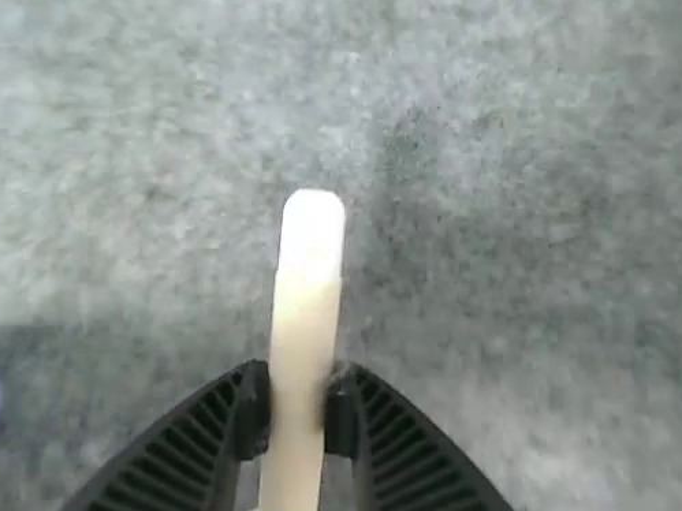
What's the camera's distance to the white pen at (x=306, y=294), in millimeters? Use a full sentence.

In this image, the depth of the white pen at (x=306, y=294) is roughly 120 millimeters.

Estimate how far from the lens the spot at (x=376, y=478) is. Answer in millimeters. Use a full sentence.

The spot at (x=376, y=478) lies at roughly 95 millimeters from the camera.

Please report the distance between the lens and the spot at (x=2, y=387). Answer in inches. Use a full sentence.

Relative to the camera, the spot at (x=2, y=387) sits at a depth of 6 inches.

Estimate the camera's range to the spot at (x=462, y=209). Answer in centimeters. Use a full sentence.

From where the picture was taken, the spot at (x=462, y=209) is about 14 centimeters away.

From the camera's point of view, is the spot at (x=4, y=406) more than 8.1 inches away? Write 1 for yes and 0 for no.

0

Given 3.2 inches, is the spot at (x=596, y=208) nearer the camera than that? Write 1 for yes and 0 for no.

0

